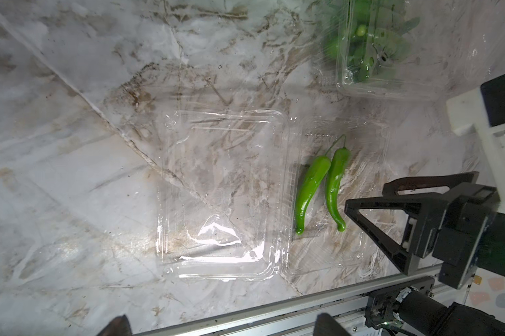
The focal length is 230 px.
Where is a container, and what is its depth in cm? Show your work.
Location: (226, 195)
Opposite edges: (223, 279), (231, 113)
Span in pixels = √((231 − 223)² + (279 − 113)²) = 166 px
True span ≈ 19.2 cm
Depth = focal length × true span ÷ span in pixels = 230 × 19.2 ÷ 166 = 26.6 cm
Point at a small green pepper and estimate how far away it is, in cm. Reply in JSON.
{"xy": [340, 157], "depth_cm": 30.2}
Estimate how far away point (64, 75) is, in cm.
18.9
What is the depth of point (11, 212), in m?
0.196
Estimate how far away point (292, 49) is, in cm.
26.1
